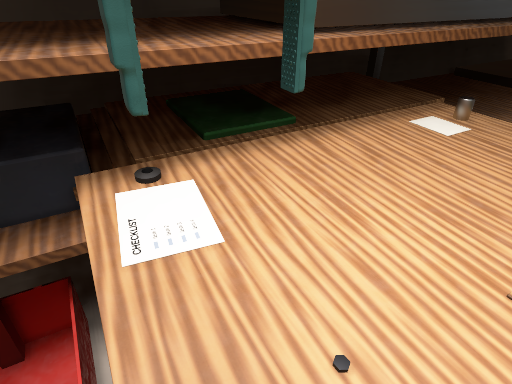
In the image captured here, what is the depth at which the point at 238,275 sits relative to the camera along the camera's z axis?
0.793 m

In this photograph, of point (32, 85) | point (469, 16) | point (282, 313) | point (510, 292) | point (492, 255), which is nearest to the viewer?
point (282, 313)

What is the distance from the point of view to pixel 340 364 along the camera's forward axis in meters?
0.598

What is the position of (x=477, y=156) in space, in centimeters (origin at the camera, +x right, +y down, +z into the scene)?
(90.4, -14.5, 136.9)

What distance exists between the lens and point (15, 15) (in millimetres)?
1969

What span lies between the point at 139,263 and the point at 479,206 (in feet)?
3.358

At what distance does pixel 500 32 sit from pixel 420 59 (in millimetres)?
2233

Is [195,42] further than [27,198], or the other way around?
[27,198]

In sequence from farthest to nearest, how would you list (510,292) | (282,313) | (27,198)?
(27,198) > (510,292) > (282,313)

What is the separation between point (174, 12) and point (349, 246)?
2205 mm

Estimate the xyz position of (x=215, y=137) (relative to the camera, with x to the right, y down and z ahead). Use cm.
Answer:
(-18.2, -24.5, 151.0)

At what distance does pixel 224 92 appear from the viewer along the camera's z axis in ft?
6.693

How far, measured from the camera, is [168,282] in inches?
30.40

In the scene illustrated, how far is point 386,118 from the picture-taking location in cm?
175.5

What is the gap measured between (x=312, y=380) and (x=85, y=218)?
0.758m

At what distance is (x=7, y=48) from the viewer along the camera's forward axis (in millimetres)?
984

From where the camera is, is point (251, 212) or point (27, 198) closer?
point (251, 212)

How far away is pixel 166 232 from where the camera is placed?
36.29 inches

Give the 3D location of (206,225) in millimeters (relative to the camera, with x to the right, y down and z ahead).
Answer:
(-140, 95, 950)

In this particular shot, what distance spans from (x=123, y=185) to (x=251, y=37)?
2.335 ft

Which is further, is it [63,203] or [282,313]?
[63,203]

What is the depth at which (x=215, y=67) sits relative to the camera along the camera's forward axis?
269.5 centimetres

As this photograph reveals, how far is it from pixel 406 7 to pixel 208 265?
1520mm
